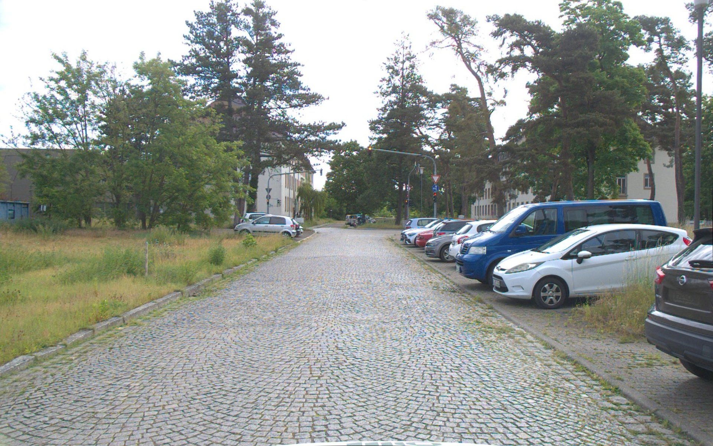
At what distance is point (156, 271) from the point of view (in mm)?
13322

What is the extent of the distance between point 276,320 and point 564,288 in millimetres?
5396

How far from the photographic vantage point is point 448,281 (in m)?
15.7

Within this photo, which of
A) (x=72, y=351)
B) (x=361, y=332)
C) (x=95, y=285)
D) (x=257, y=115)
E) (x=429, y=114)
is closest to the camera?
(x=72, y=351)

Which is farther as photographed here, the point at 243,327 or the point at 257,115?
the point at 257,115

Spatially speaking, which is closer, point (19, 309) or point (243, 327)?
point (243, 327)

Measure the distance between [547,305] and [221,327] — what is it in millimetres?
5918

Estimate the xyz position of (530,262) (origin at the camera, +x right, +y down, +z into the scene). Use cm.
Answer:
(314, 77, 1120)

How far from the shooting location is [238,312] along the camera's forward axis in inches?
392

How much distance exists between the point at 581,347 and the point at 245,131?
2157 inches

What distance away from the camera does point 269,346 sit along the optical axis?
7099 mm

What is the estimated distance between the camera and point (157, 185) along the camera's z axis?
114 ft

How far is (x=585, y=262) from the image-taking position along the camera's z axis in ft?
36.2

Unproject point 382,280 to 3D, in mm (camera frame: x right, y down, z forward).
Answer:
(489, 1438, 14813)

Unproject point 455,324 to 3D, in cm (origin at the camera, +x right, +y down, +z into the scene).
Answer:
(142, 152, 914)

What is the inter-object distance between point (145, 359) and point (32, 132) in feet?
106

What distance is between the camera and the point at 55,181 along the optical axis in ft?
110

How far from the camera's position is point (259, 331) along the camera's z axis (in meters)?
8.29

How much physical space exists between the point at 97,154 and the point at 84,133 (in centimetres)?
380

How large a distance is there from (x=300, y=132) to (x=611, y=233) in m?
48.1

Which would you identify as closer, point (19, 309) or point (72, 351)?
point (72, 351)

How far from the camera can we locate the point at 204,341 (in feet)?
24.9

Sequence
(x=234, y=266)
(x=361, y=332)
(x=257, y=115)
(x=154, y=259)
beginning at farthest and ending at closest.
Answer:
(x=257, y=115), (x=234, y=266), (x=154, y=259), (x=361, y=332)
